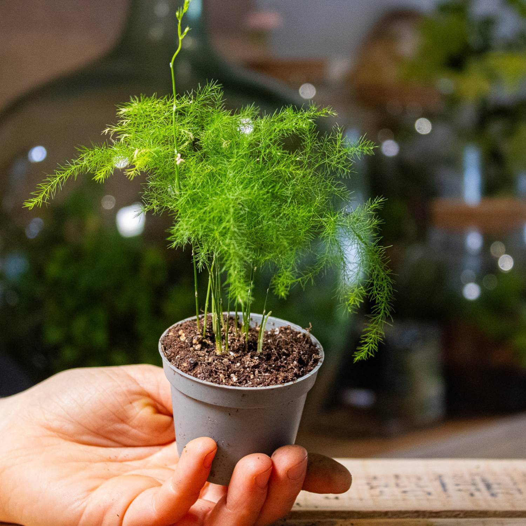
- What is the longest measurement of the pot rim, in cm? Tell me briefly.
- Approximately 5.9 cm.
- In this image, is the gray plastic pot narrower than 3 cm? Yes or no?
- no
- Tell me the distance between the gray plastic pot located at column 237, row 410 and the pot rim located at column 241, row 387. [cm] Tell me briefly.
- Close to 1.2 cm.
